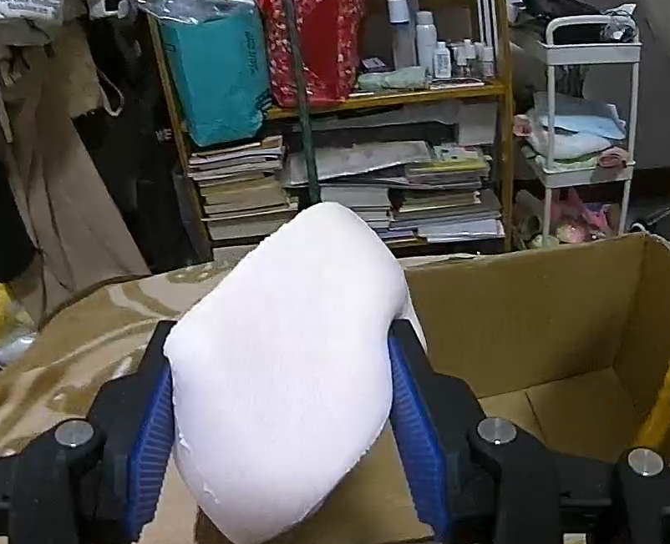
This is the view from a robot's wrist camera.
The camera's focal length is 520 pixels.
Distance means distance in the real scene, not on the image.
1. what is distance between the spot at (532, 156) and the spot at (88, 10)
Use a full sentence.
Measured point to point, the spot at (532, 156) and the spot at (88, 10) are 885mm apart.
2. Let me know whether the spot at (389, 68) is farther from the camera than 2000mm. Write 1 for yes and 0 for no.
0
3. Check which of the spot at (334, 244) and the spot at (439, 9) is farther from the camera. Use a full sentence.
Of the spot at (334, 244) and the spot at (439, 9), the more distant from the viewpoint is the spot at (439, 9).
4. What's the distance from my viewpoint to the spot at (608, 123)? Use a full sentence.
The depth of the spot at (608, 123) is 901mm.
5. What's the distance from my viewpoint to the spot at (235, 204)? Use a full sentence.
From where the picture was taken, the spot at (235, 204) is about 1054mm away.
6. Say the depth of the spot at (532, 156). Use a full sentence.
Seen from the camera, the spot at (532, 156) lies at a depth of 935mm.
